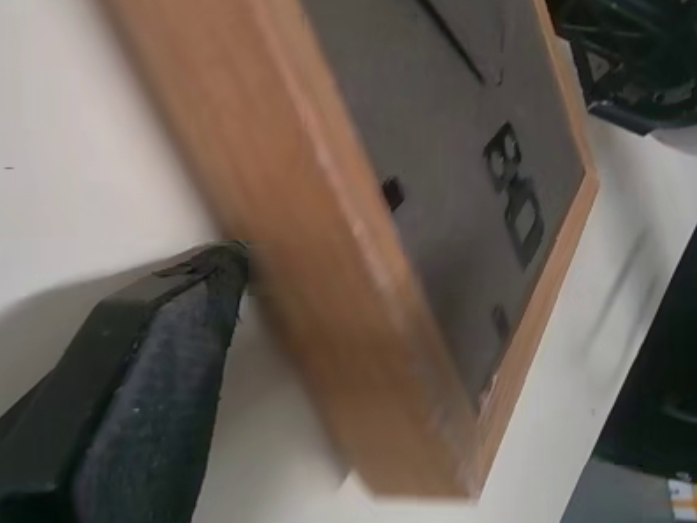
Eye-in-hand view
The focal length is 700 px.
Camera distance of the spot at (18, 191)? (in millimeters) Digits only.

85

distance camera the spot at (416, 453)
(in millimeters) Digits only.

111

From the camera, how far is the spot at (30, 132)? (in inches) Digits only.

3.4

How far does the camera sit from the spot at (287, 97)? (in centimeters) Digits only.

8.6

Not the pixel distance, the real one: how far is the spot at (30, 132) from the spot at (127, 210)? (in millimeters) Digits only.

15

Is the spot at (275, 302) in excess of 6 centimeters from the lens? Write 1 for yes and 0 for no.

1

